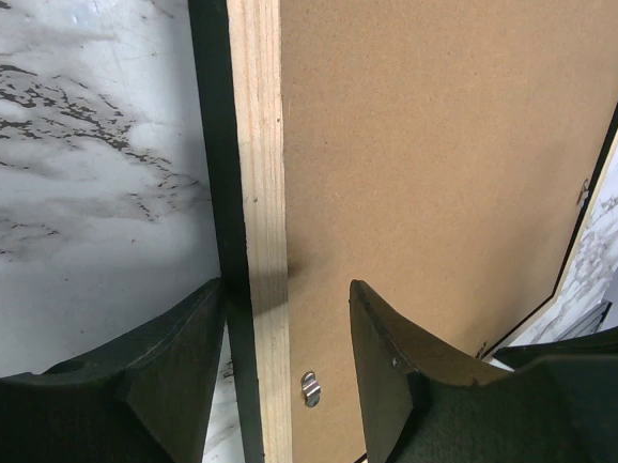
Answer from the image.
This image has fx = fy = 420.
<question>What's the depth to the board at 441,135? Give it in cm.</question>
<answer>19.3 cm</answer>
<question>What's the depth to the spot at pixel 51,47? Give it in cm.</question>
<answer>9.3 cm</answer>
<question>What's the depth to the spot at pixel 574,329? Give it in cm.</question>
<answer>64.6 cm</answer>
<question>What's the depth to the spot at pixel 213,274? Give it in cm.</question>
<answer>14.8 cm</answer>
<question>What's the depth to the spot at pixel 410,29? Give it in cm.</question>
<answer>15.3 cm</answer>
